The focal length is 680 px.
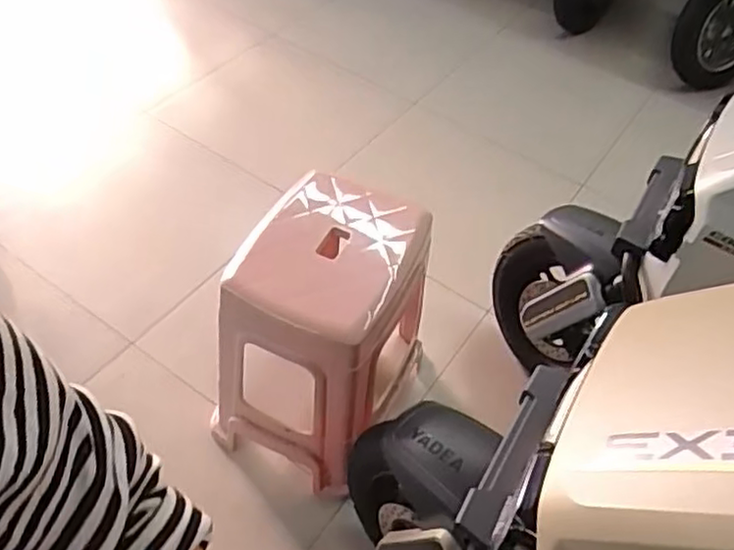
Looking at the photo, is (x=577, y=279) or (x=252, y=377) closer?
(x=252, y=377)

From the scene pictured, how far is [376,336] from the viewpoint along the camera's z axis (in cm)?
107.0

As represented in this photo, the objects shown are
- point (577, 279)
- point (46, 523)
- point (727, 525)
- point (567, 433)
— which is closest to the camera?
point (46, 523)

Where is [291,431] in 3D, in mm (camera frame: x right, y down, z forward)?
(-134, 279, 1205)

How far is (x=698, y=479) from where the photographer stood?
0.521 m

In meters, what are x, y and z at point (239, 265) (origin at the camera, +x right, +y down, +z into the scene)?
(-0.197, -0.014, 1.050)

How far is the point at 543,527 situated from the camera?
23.93 inches

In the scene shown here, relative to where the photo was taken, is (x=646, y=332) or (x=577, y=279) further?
(x=577, y=279)

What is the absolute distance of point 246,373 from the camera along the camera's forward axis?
114.1 centimetres

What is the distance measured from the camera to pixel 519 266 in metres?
1.489

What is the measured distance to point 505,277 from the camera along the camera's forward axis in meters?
1.517

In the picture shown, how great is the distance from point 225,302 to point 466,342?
0.711 metres

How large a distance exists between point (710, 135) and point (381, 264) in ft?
1.942

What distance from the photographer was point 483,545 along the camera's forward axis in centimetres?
73.4

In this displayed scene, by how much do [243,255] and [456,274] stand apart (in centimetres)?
118.2

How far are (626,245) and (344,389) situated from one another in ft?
1.686

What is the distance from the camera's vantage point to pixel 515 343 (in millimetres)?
1551

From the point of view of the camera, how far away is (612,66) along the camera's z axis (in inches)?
100.62

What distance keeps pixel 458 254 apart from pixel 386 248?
3.344ft

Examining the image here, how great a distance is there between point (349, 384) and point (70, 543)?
0.796 metres

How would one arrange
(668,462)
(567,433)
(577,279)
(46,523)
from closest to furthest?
(46,523), (668,462), (567,433), (577,279)

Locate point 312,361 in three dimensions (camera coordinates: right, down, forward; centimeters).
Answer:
(-8.5, 13.5, 105.1)
